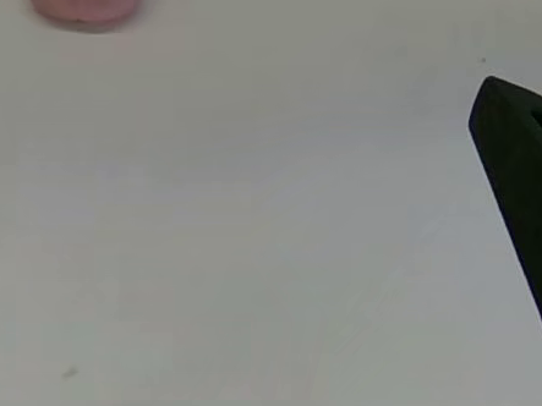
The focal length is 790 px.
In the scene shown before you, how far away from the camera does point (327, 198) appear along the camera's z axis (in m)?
0.351

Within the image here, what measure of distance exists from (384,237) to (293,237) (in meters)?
0.037

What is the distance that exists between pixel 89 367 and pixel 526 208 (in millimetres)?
205

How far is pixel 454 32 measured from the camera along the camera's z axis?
0.427 m

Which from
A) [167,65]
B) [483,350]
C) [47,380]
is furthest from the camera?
[167,65]

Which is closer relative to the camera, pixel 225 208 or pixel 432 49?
pixel 225 208

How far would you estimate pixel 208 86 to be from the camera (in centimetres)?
38.2

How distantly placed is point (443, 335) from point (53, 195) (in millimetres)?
163

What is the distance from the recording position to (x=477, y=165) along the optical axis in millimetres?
374

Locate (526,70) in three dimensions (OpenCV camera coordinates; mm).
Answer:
(121, -66, 417)

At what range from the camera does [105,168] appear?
0.344 m

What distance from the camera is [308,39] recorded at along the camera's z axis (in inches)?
16.21

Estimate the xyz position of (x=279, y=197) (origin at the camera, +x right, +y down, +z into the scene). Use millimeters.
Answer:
(2, -3, 348)

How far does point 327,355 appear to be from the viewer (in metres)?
0.306

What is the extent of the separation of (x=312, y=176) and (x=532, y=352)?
10.7 centimetres

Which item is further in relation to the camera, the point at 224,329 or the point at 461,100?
the point at 461,100

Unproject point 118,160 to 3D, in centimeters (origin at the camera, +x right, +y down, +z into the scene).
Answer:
(-6.8, -1.9, 34.7)

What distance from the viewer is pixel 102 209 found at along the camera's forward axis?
33.0 centimetres

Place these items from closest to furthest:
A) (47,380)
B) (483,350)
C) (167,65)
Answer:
(47,380) → (483,350) → (167,65)

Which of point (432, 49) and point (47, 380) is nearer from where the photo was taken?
point (47, 380)

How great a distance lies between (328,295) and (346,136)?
0.085m

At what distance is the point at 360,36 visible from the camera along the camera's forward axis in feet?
1.370

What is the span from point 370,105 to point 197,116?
82 millimetres
